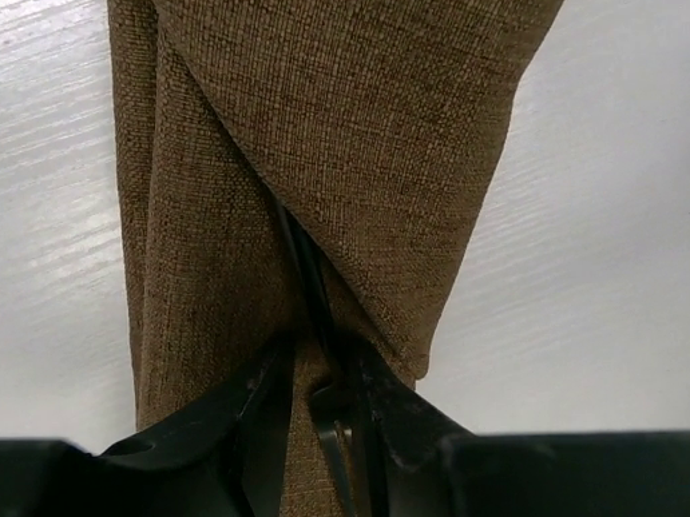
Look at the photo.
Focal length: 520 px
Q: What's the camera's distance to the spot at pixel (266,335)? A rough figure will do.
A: Its depth is about 14 centimetres.
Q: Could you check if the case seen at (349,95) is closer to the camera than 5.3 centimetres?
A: no
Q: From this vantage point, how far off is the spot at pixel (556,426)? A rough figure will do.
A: It's about 21 centimetres away.
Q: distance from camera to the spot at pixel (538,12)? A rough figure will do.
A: 11 centimetres, roughly.
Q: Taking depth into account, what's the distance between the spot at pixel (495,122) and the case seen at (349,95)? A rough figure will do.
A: About 4 centimetres.
